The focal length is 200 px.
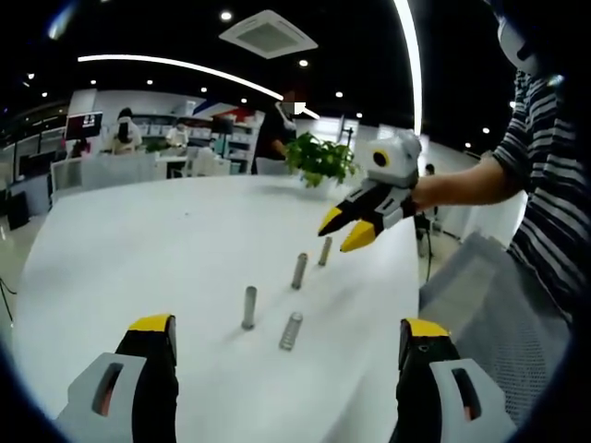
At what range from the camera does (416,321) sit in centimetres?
9.0

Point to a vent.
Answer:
[269,35]

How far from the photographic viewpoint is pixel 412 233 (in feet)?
2.369

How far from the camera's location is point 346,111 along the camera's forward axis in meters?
4.267

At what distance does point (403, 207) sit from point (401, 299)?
170mm

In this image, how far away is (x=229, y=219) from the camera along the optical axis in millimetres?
519

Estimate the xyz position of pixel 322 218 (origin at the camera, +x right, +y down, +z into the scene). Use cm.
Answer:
(10.6, -3.8, 68.3)

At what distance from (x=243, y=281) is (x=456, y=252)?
39.9cm

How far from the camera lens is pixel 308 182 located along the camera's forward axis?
0.912m

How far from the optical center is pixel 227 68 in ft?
10.053

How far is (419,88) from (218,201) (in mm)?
3371

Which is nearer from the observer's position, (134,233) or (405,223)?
(134,233)

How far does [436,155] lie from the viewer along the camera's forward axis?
3446 mm

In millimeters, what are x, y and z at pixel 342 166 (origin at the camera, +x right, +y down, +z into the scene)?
(240, -303, 894)

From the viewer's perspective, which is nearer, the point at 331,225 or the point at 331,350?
the point at 331,350

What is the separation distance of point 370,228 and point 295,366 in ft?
0.594

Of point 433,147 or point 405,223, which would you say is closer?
point 405,223

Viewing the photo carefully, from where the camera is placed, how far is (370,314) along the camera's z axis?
25.4 cm
